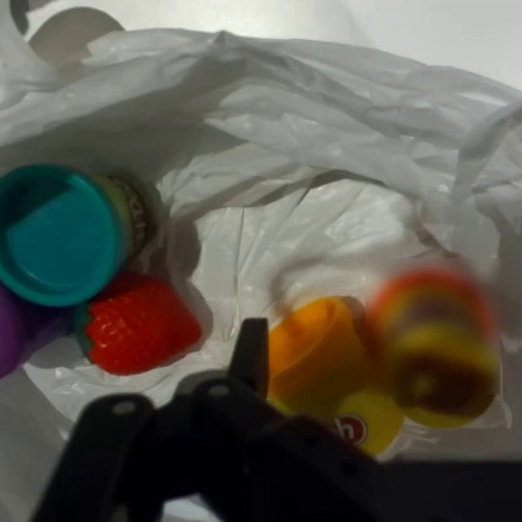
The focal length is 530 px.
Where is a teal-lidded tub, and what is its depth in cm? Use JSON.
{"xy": [50, 239], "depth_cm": 19.1}
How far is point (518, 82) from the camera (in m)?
0.212
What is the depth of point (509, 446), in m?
0.232
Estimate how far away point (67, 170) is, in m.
0.181
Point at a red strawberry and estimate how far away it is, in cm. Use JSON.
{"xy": [147, 329], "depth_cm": 21.3}
